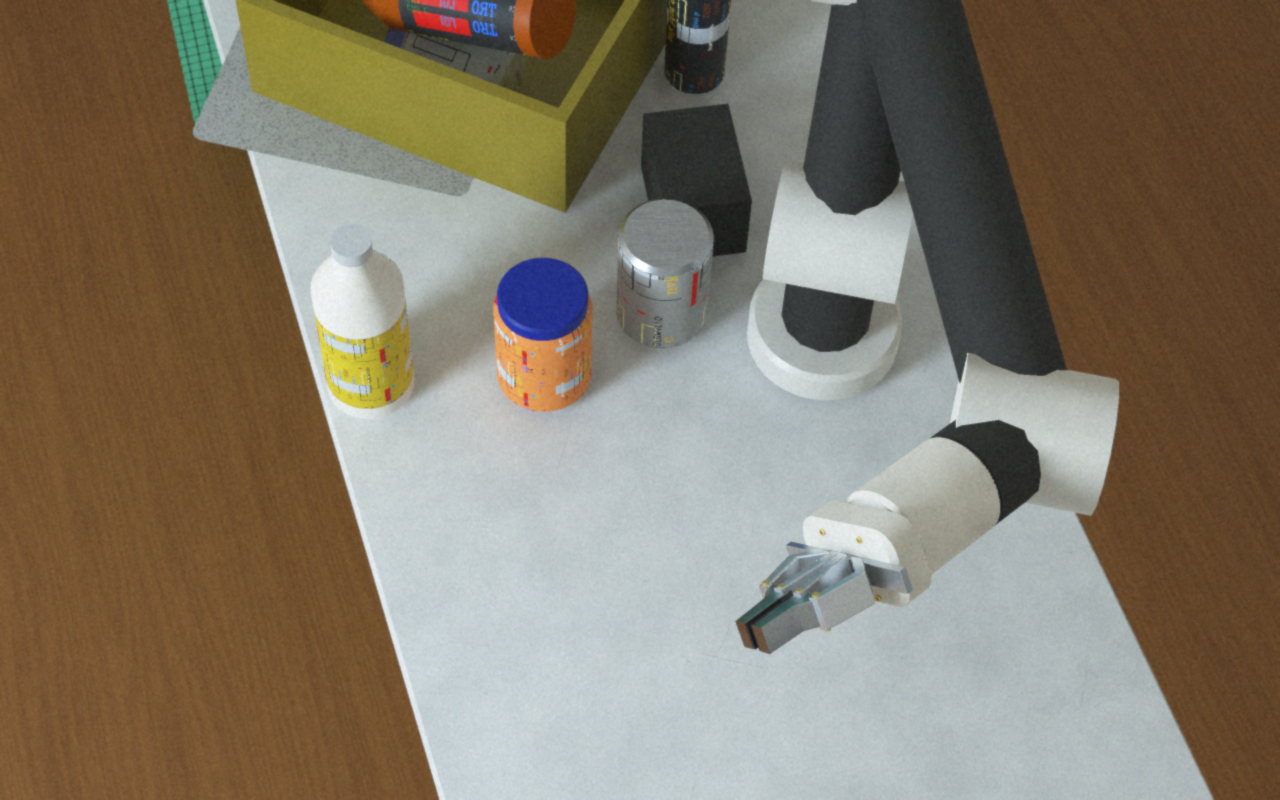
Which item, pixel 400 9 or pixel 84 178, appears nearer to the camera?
pixel 400 9

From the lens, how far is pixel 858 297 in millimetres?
1754

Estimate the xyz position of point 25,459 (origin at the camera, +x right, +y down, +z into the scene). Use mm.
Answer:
(-715, 69, 2662)

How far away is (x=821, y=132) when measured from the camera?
1.675 meters

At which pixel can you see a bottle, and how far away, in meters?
[362,326], 1.697 meters

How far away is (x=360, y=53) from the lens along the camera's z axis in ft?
6.110

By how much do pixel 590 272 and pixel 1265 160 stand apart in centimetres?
136.5

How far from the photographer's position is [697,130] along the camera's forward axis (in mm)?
1876

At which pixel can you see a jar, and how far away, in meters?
(543, 334), 1.720 meters

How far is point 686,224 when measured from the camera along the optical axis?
5.841ft

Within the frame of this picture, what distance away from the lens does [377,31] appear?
2014 millimetres

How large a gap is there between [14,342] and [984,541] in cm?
142.4

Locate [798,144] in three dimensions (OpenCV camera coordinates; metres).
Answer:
(0.136, -0.219, 1.964)

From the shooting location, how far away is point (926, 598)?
1738mm

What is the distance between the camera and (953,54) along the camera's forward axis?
5.153 feet

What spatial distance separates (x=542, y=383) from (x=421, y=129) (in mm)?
276

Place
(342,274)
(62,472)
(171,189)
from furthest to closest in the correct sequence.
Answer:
1. (171,189)
2. (62,472)
3. (342,274)

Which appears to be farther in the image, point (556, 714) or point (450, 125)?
point (450, 125)

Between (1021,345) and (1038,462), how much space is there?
0.080 meters
